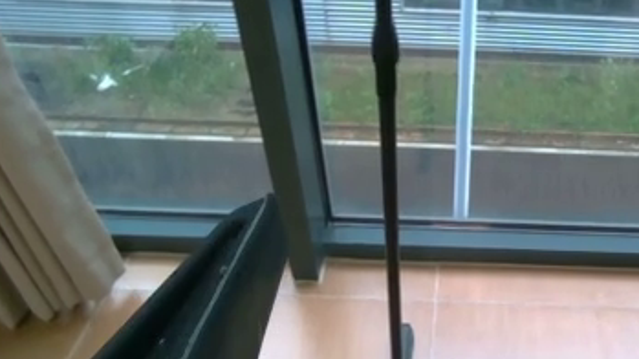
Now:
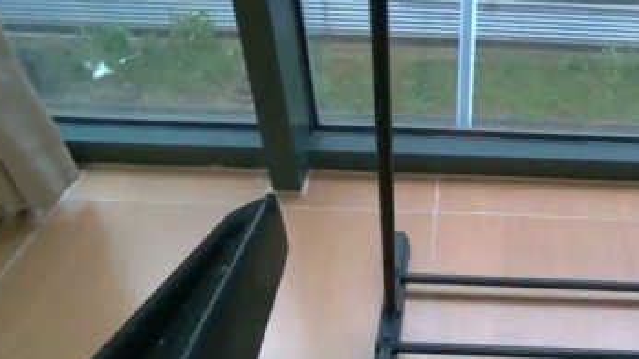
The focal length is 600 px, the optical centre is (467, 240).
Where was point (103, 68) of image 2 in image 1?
[108, 80]
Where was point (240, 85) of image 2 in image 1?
[243, 96]
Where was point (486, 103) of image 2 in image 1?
[486, 117]
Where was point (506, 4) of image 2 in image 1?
[505, 16]
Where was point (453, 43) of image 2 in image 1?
[453, 54]
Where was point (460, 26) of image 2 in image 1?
[460, 38]
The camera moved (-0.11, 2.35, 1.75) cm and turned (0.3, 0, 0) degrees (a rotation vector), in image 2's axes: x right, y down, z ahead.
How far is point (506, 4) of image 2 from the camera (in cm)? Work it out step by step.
In image 1: (505, 16)
Lens distortion: small
Corrected for the turn = (505, 16) rotated by (-0.3, 0, 0) degrees = (505, 20)
Parallax in y = 20 - 4 = 16 px
Pixels from centre = 20 - 240 = -220 px
Depth = (focal length · move down - pixels from centre · move ahead) / parallax = (600 · 2.35 - (-220) · 1.75) / 16 = (1410 - (-385)) / 16 = 1795 / 16 = 112.2 cm
